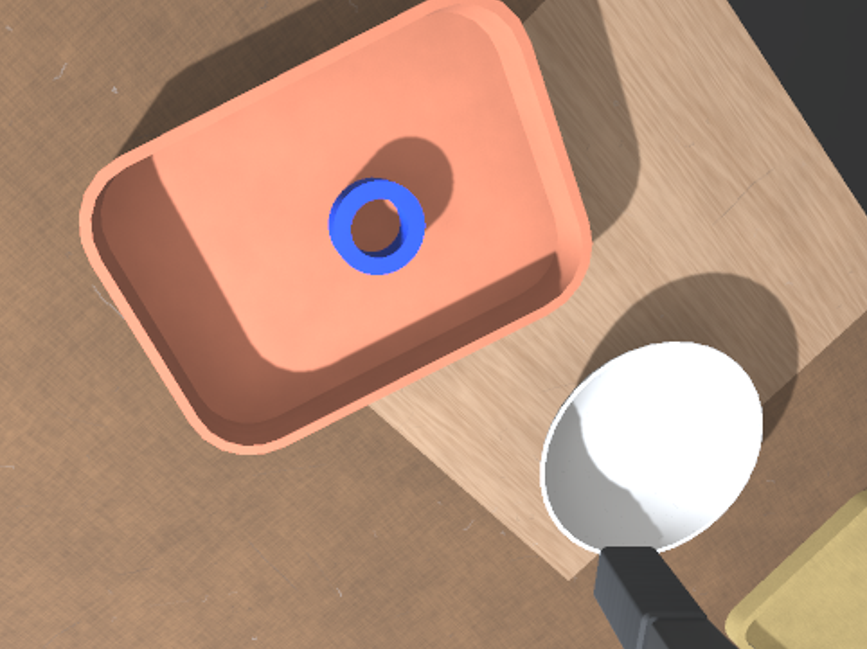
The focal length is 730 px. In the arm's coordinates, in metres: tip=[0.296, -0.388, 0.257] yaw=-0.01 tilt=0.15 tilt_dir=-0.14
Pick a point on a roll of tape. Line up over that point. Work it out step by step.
Roll of tape: pixel (405, 232)
Going straight down, the gripper lands at: (229, 234)
Offset right in the picture ≈ 0.097 m
Offset up in the picture ≈ 0.004 m
Picture right, in the arm's axes = (cos(yaw), sin(yaw)) = (cos(-0.01), sin(-0.01)) = (1.000, -0.010)
Picture up, in the arm's axes = (-sin(yaw), cos(yaw)) = (0.010, 1.000)
Move = offset right · picture right + offset up · picture up = 0.097 · (1.000, -0.010) + 0.004 · (0.010, 1.000) = (0.097, 0.003) m
Target = tip + move = (0.296, -0.388) + (0.097, 0.003) = (0.393, -0.385) m
Distance to move = √(0.097² + 0.003²) = 0.097 m
Lined up before moving (within 0.02 m)? 0.097 ≥ 0.02, so no
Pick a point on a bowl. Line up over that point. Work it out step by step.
Bowl: pixel (652, 448)
Going straight down, the gripper lands at: (229, 234)
Offset right in the picture ≈ 0.282 m
Offset up in the picture ≈ -0.144 m
Picture right, in the arm's axes = (cos(yaw), sin(yaw)) = (cos(-0.01), sin(-0.01)) = (1.000, -0.010)
Picture up, in the arm's axes = (-sin(yaw), cos(yaw)) = (0.010, 1.000)
Move = offset right · picture right + offset up · picture up = 0.282 · (1.000, -0.010) + (-0.144) · (0.010, 1.000) = (0.281, -0.147) m
Target = tip + move = (0.296, -0.388) + (0.281, -0.147) = (0.577, -0.535) m
Distance to move = √(0.281² + (-0.147)²) = 0.317 m
Lined up before moving (within 0.02 m)? 0.317 ≥ 0.02, so no
